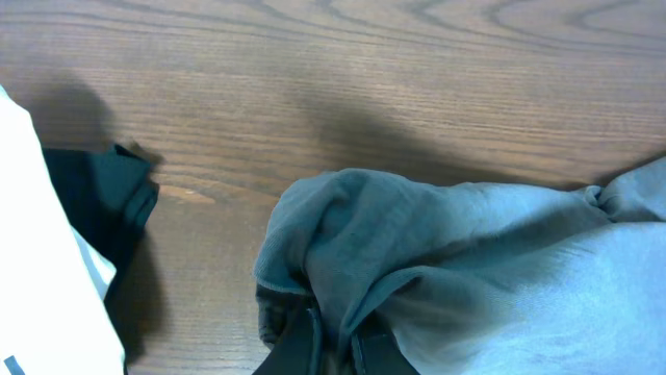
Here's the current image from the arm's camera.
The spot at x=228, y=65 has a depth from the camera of 0.354 meters.
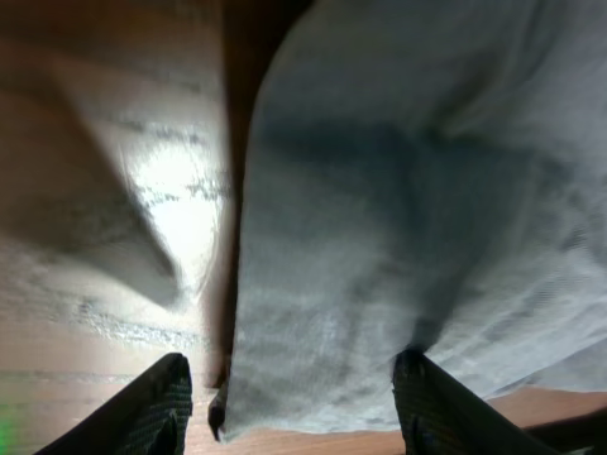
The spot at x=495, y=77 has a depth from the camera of 0.076 meters.
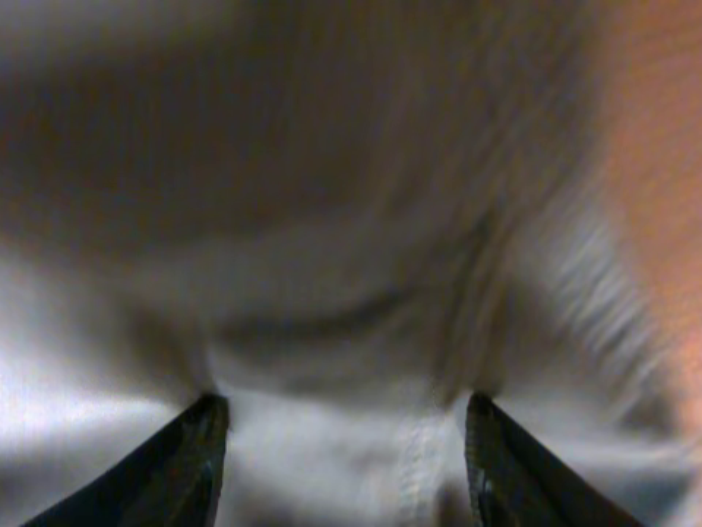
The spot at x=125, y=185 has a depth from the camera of 0.085 meters.
